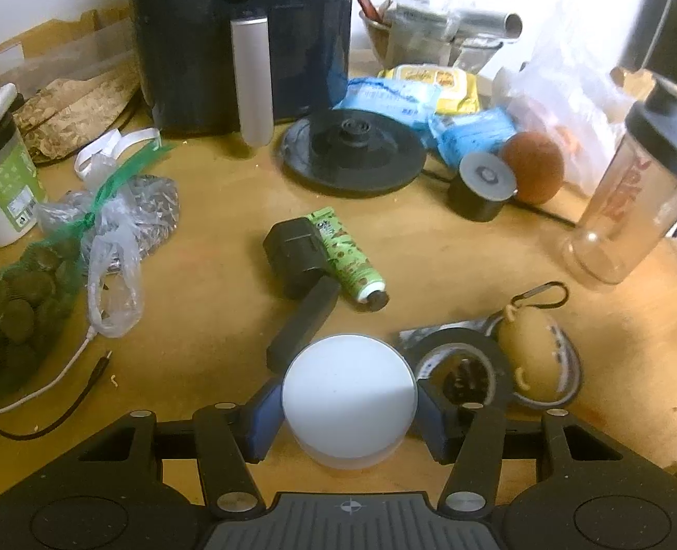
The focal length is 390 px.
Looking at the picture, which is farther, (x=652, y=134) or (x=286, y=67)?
(x=286, y=67)

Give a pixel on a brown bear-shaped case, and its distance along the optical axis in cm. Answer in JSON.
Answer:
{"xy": [530, 358], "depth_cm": 20.2}

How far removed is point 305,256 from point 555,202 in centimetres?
27.2

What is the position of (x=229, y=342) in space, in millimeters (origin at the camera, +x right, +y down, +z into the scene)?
(-70, 42, 239)

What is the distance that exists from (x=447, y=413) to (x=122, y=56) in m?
0.61

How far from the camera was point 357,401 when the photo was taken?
4.72 inches

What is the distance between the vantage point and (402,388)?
12.2cm

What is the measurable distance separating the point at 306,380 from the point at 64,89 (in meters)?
0.54

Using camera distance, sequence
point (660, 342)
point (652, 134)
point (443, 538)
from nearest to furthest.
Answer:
point (443, 538) < point (652, 134) < point (660, 342)

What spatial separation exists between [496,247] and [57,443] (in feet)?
1.19

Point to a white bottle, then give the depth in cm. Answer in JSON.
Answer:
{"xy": [347, 394], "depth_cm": 12.1}

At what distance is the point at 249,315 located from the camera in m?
0.25

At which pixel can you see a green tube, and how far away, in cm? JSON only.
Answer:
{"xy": [347, 254], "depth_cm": 26.6}

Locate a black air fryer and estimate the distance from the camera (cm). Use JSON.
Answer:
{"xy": [239, 40], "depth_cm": 26.2}

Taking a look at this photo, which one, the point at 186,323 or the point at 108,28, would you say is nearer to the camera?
the point at 186,323

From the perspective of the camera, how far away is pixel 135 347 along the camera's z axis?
23.1cm

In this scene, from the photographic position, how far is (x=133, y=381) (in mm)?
217

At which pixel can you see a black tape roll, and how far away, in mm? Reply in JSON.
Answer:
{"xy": [457, 368], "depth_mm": 220}

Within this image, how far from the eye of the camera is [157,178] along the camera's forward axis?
31.6cm

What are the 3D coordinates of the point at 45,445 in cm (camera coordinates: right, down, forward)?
(-19.4, 10.7, 18.1)

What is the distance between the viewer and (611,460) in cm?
5.9

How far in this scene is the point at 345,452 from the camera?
11.2 centimetres
